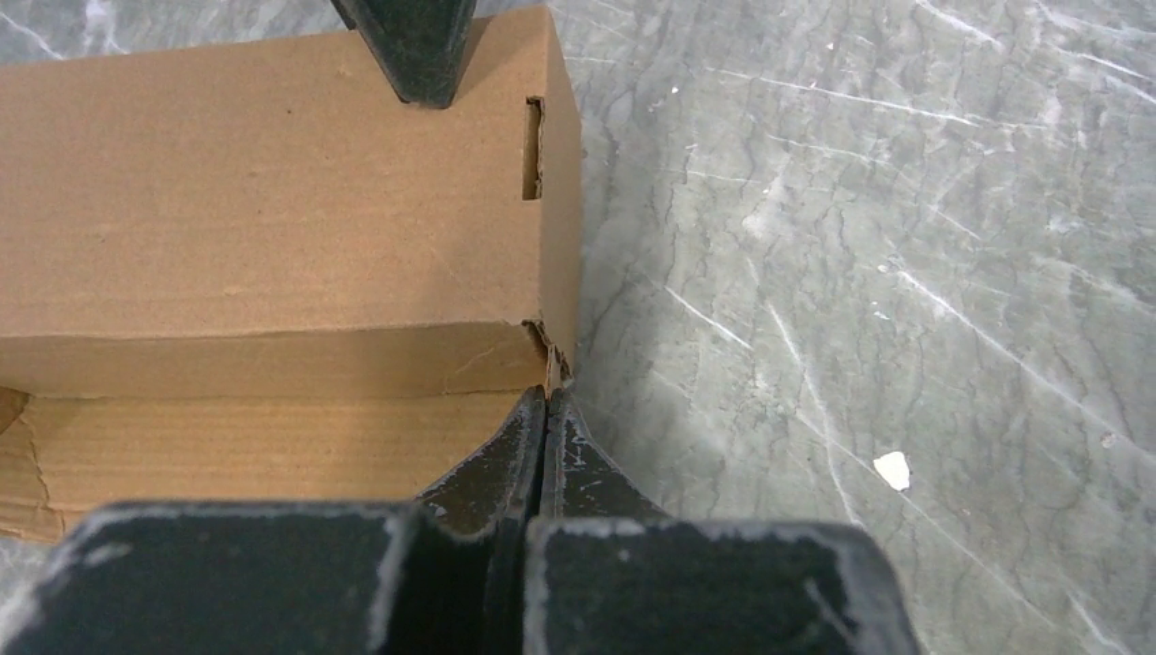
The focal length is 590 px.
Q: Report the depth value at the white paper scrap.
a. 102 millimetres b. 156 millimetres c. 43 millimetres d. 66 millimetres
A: b
